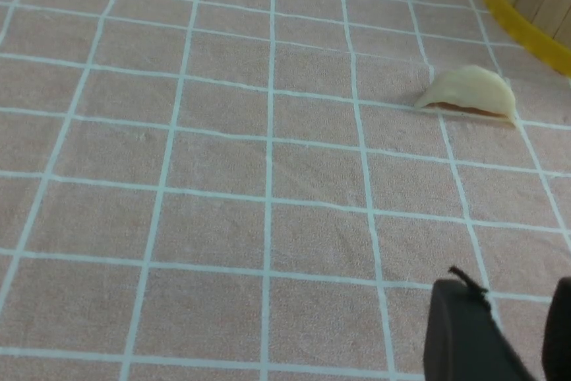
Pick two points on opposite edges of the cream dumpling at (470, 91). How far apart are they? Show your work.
True size ≈ 2.6 cm
Edge pixels: (467, 110), (476, 65)
Apparent size = √((476 - 467)² + (110 - 65)²) = 46 px
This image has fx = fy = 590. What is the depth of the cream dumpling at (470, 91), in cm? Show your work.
Depth = focal length · true size / apparent size = 590 · 2.6 / 46 = 33.3 cm
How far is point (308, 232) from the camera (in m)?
0.256
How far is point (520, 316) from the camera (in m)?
0.243
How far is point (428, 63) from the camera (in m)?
0.361
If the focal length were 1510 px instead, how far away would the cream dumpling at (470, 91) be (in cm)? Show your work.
Depth = focal length · true size / apparent size = 1510 · 2.6 / 46 = 85.3 cm
